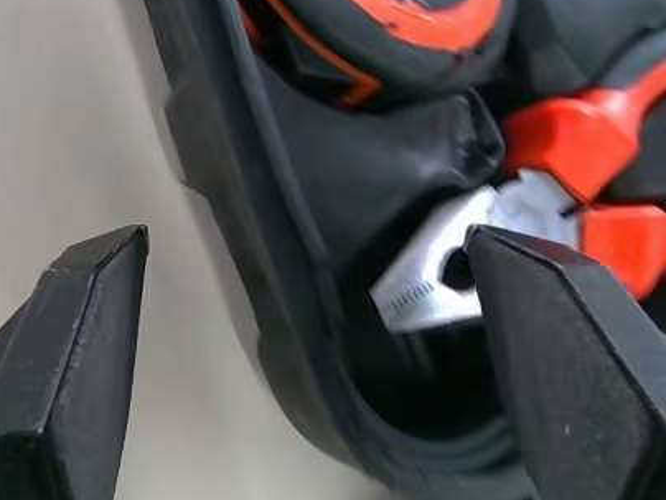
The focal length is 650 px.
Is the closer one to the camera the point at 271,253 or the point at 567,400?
the point at 567,400

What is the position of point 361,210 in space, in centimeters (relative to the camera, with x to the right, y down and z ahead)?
(0.5, -0.7, 11.3)

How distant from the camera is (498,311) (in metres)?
0.098

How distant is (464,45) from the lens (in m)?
0.118

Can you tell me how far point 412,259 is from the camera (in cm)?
11.6

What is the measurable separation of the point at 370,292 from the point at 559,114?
0.056 meters

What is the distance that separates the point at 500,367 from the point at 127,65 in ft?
0.274

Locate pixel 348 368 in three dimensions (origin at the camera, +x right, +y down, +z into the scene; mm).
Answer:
(2, 19, 108)

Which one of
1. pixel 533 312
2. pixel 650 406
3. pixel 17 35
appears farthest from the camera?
pixel 17 35

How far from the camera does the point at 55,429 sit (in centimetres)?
6.0

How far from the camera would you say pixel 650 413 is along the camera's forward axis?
66 millimetres

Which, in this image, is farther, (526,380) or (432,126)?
(432,126)

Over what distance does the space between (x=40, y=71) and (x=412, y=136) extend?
0.224 feet

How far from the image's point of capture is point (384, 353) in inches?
4.49

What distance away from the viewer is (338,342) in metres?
0.105

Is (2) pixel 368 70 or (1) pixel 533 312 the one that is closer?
(1) pixel 533 312

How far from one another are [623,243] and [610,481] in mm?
76

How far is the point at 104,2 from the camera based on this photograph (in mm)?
117

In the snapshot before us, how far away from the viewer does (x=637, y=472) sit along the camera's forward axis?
6.8 centimetres

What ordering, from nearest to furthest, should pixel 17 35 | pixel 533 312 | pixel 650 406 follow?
pixel 650 406
pixel 533 312
pixel 17 35

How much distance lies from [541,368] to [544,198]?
0.055 meters

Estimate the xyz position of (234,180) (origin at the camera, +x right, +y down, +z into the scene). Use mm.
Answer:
(-16, -11, 102)

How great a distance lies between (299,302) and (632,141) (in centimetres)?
8.1
